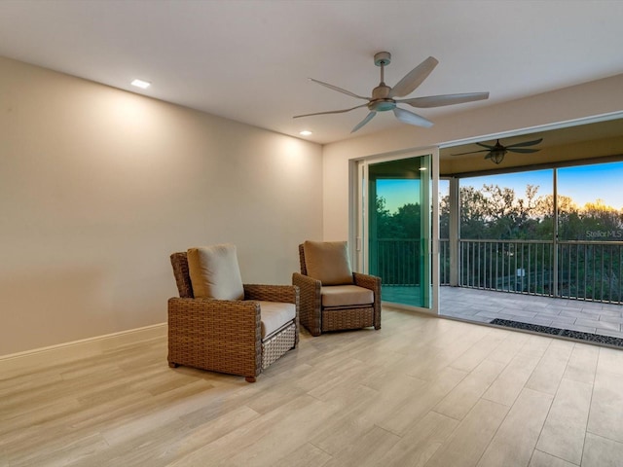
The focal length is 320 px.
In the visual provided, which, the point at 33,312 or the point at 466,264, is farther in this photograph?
the point at 466,264

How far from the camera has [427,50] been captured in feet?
8.39

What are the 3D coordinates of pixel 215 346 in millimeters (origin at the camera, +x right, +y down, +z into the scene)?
(-768, 909, 2570)

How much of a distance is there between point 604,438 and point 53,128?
4.58 meters

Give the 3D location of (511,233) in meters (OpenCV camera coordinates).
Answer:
(3.95, -0.01, 6.33)

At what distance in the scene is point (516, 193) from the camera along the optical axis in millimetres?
6297

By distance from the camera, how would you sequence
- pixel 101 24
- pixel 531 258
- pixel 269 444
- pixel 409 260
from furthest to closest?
pixel 531 258 → pixel 409 260 → pixel 101 24 → pixel 269 444

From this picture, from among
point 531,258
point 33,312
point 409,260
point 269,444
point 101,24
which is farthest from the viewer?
point 531,258

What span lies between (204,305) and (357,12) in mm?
2400

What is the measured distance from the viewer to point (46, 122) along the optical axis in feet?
9.30

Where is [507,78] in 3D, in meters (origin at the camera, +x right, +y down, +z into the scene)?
(1.88, -1.49, 3.07)

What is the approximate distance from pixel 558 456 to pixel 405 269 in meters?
3.10

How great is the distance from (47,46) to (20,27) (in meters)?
0.23

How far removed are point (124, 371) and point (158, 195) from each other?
1.81m

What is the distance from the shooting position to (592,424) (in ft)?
6.30

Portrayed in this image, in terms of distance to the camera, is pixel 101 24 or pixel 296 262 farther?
pixel 296 262

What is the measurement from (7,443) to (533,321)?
514 centimetres

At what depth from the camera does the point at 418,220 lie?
178 inches

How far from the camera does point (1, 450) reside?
1696 mm

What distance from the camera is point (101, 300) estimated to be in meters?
3.14

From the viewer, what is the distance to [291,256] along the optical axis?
4.97 metres

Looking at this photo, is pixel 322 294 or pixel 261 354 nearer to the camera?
pixel 261 354

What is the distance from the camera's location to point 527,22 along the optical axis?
222 centimetres
